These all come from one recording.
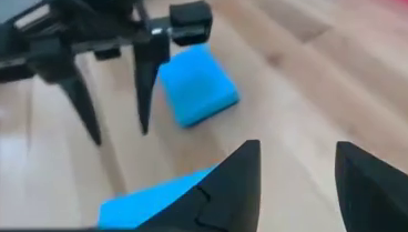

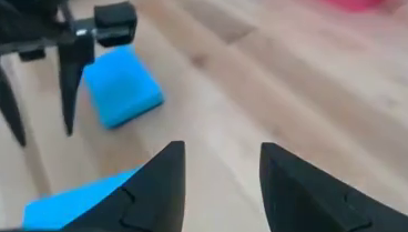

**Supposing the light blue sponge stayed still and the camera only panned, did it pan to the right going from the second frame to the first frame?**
no

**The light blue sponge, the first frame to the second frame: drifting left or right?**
left

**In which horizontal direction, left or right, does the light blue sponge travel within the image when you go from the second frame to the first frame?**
right

